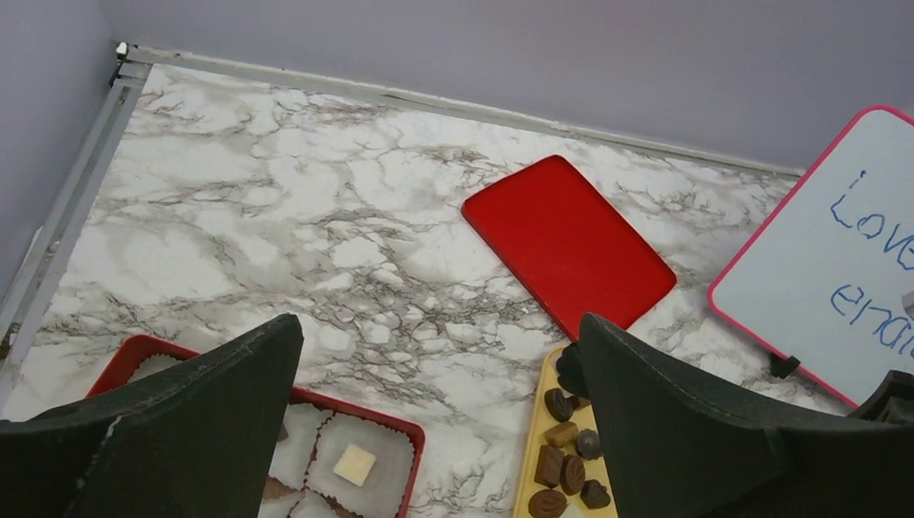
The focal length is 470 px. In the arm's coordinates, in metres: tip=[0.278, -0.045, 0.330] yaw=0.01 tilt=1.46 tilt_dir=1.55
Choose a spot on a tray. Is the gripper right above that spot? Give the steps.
Tray: at (541, 420)
Where the gripper would land: (350, 477)
Error right in the image ≈ 0.187 m
Error up in the image ≈ 0.063 m
Image right, in the arm's axes = (cos(yaw), sin(yaw)) = (cos(0.01), sin(0.01)) = (1.000, 0.010)
Image up, in the arm's axes = (-sin(yaw), cos(yaw)) = (-0.010, 1.000)
Move = error right × image right + error up × image up = 0.187 × (1.000, 0.010) + 0.063 × (-0.010, 1.000) = (0.186, 0.065) m
Target = tip + move = (0.278, -0.045) + (0.186, 0.065) = (0.464, 0.020) m
Distance to move = √(0.186² + 0.065²) = 0.197 m
Lined up (within 0.02 m)? 0.197 ≥ 0.02, so no
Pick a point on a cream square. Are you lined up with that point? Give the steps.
Cream square: at (357, 461)
Where the gripper would land: (350, 477)
Error right in the image ≈ 0.004 m
Error up in the image ≈ 0.012 m
Image right, in the arm's axes = (cos(yaw), sin(yaw)) = (cos(0.01), sin(0.01)) = (1.000, 0.010)
Image up, in the arm's axes = (-sin(yaw), cos(yaw)) = (-0.010, 1.000)
Move = error right × image right + error up × image up = 0.004 × (1.000, 0.010) + 0.012 × (-0.010, 1.000) = (0.004, 0.012) m
Target = tip + move = (0.278, -0.045) + (0.004, 0.012) = (0.282, -0.033) m
Distance to move = √(0.004² + 0.012²) = 0.013 m
Lined up (within 0.02 m)? 0.013 < 0.02, so yes
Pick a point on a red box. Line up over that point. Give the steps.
Red box: at (141, 345)
Where the gripper would land: (350, 477)
Error right in the image ≈ -0.178 m
Error up in the image ≈ 0.085 m
Image right, in the arm's axes = (cos(yaw), sin(yaw)) = (cos(0.01), sin(0.01)) = (1.000, 0.010)
Image up, in the arm's axes = (-sin(yaw), cos(yaw)) = (-0.010, 1.000)
Move = error right × image right + error up × image up = -0.178 × (1.000, 0.010) + 0.085 × (-0.010, 1.000) = (-0.179, 0.083) m
Target = tip + move = (0.278, -0.045) + (-0.179, 0.083) = (0.099, 0.038) m
Distance to move = √((-0.179)² + 0.083²) = 0.197 m
Lined up to begin with (within 0.02 m)? 0.197 ≥ 0.02, so no
